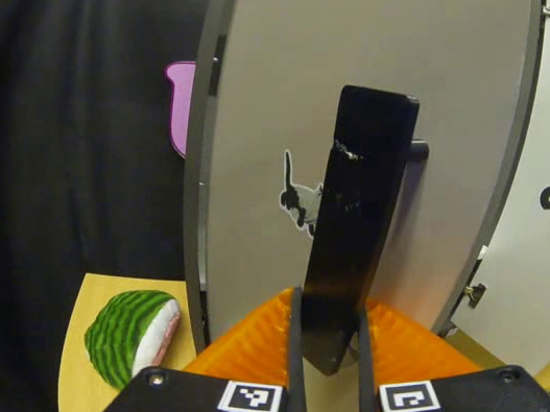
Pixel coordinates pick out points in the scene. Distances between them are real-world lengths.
The Euclidean distance from point 362,111 to point 402,320 measures 89 mm.
The Euclidean distance from point 332,366 to point 60,127 measures 877 mm.
The Euclidean distance from point 75,134 to point 361,208 measures 871 mm.
Of point 362,111 and point 402,320, the shallower in depth is point 362,111.
Point 60,127 lies at roughly 717 mm from the camera.
